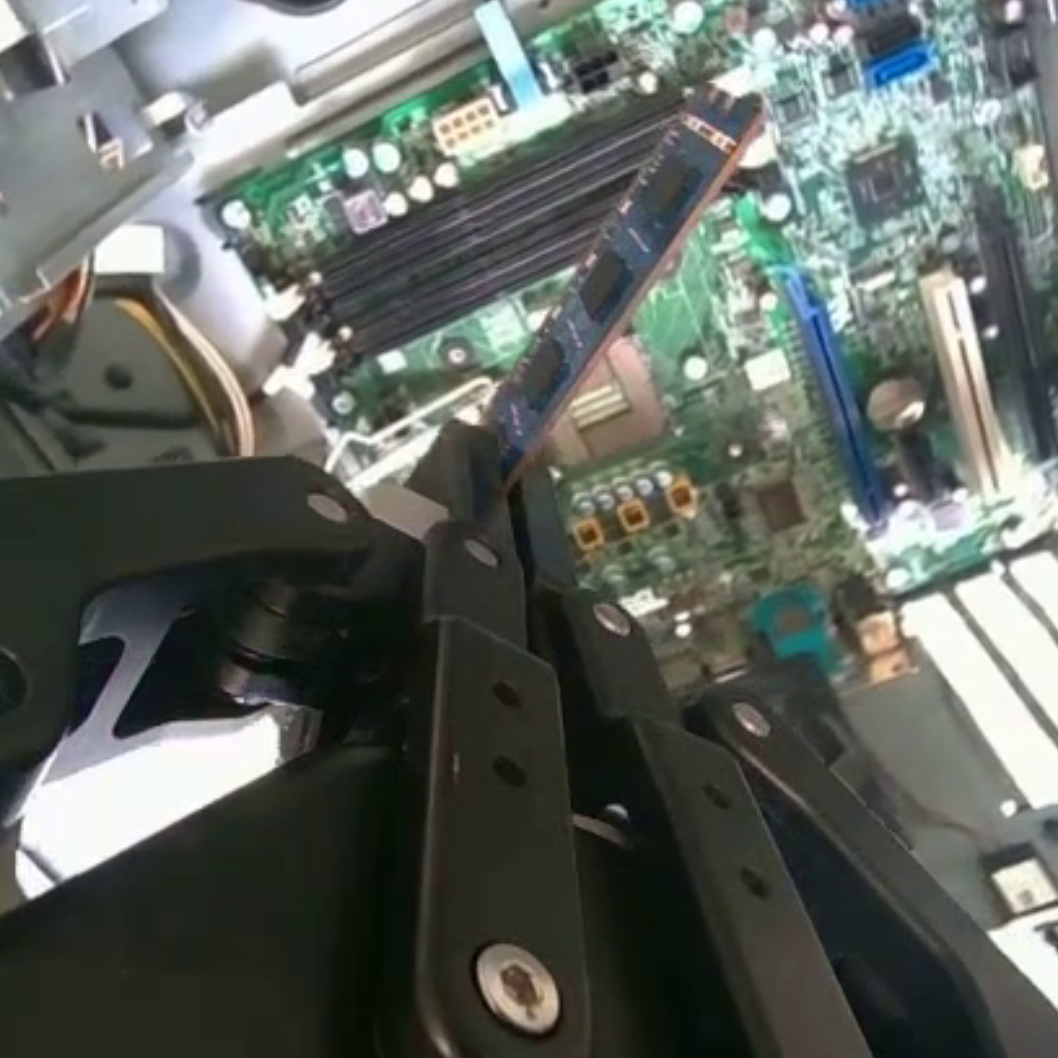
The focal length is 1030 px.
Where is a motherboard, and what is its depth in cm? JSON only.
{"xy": [841, 413], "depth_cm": 35.2}
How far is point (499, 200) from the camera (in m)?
0.319
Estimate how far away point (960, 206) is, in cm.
32.5
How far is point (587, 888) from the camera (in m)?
0.083
